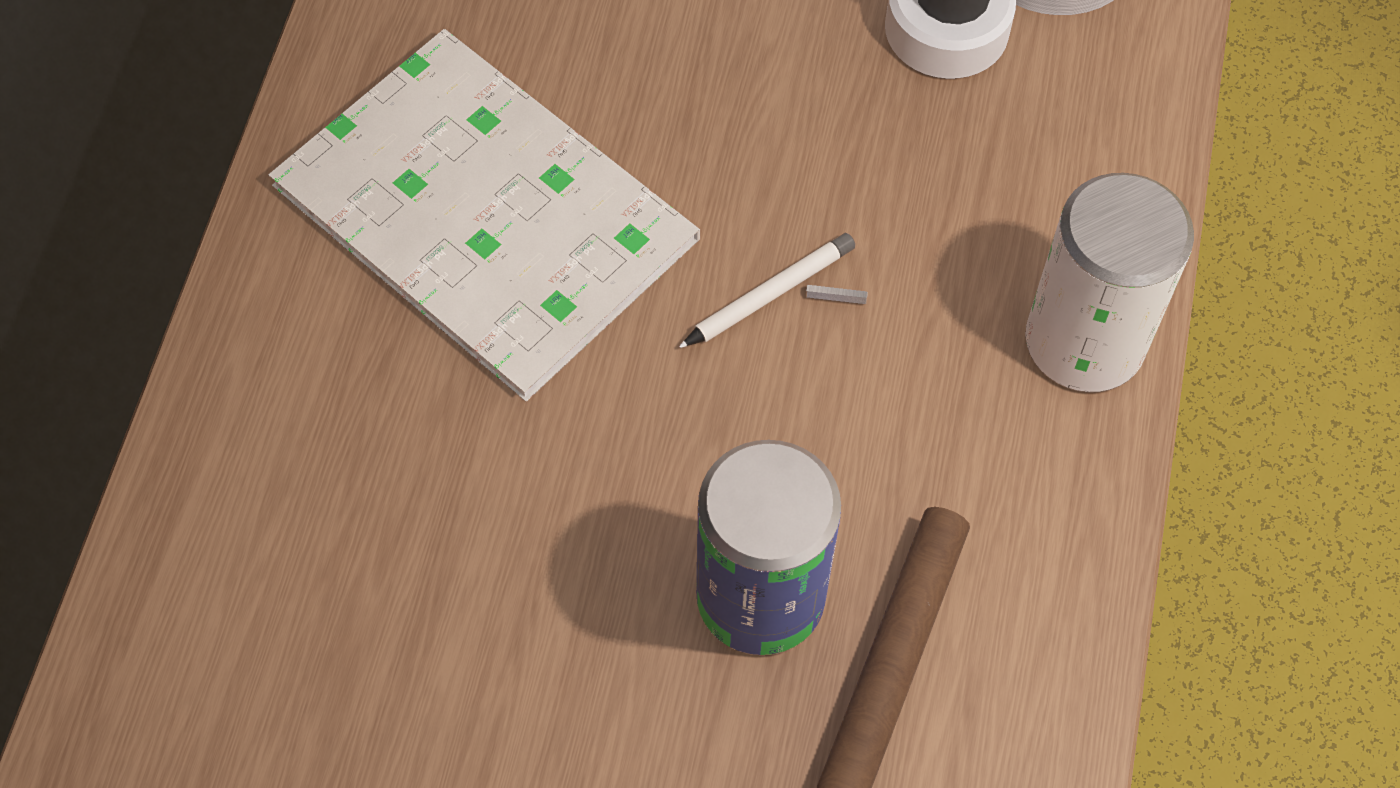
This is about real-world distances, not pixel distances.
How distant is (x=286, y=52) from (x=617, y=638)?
1.362ft

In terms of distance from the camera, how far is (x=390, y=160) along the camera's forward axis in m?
1.142

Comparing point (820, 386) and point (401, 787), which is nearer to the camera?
point (401, 787)

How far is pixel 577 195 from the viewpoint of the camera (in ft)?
3.716

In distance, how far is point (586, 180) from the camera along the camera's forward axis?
3.731 ft

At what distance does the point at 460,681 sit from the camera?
101.6cm

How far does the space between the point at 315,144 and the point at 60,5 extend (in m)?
0.264

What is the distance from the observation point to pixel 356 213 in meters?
1.126

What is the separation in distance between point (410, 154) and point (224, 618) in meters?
0.285

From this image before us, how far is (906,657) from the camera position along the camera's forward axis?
999 millimetres

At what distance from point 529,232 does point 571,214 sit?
2.6 centimetres

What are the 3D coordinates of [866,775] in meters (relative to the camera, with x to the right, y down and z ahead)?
(0.080, 0.183, 0.973)

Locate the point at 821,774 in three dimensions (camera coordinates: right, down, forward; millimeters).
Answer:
(59, 185, 982)

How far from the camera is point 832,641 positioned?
1027 millimetres

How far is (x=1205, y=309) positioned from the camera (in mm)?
1841

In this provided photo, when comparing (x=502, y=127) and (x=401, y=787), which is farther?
(x=502, y=127)

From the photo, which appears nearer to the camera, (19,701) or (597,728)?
(597,728)
